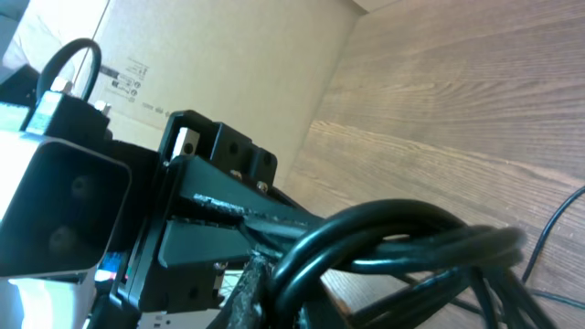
**i need the depth for point (14, 139)
Report lengths in millimetres.**
88

**Checking: how far is point (537, 131) from my camera right now, in millimetres?**
395

**Point (46, 106) from point (537, 131), distance, in millimetres?**
509

**Which is the closer of the two, point (259, 171) or point (536, 99)?**
point (259, 171)

**Figure out whether point (77, 115) or point (393, 188) is nearer the camera.**
point (77, 115)

**If I'm looking through this camera, how far away is point (46, 106), in millimetres?**
96

**How much is the distance from point (14, 139) to point (259, 171), in millimetres?**
112

